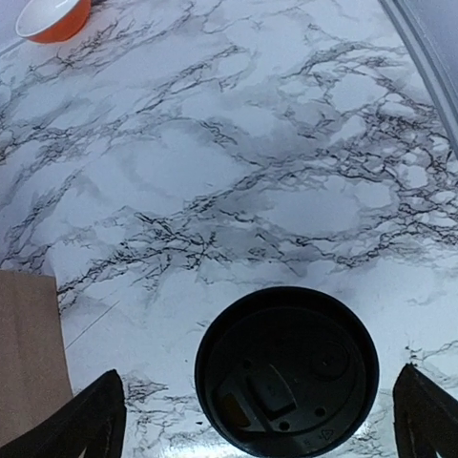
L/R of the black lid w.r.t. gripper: right
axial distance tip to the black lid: 0.03m
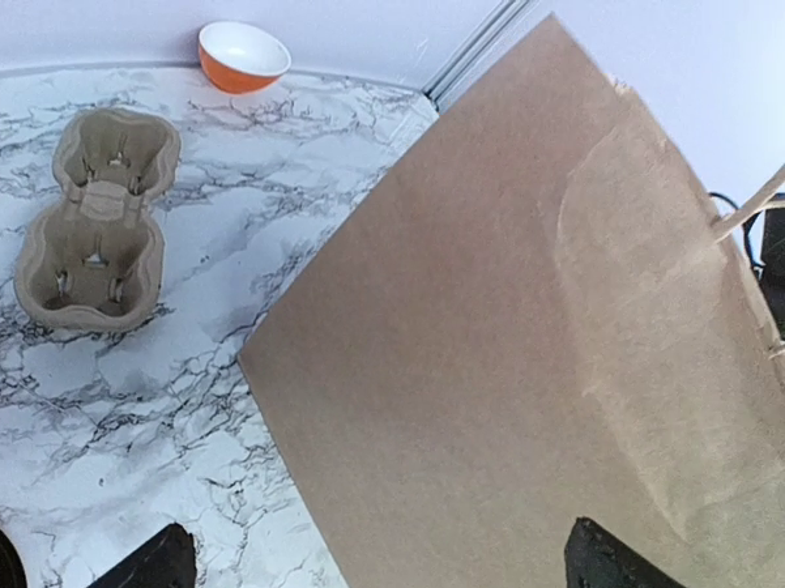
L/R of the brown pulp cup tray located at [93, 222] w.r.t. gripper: left
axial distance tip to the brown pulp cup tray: 0.22m
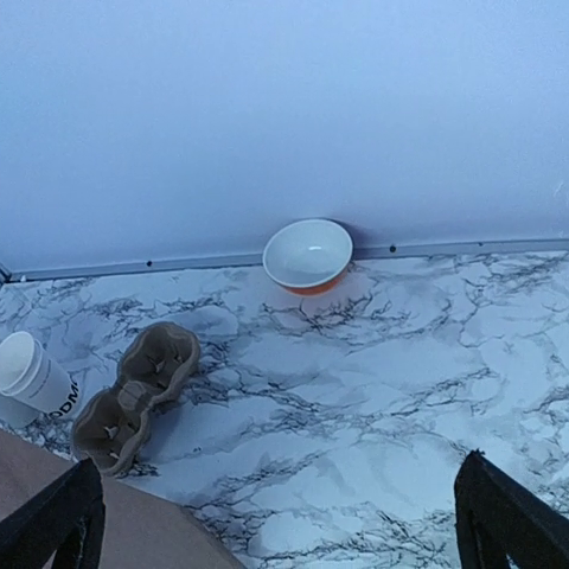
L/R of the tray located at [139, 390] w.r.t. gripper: left
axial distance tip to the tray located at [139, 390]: 0.30m
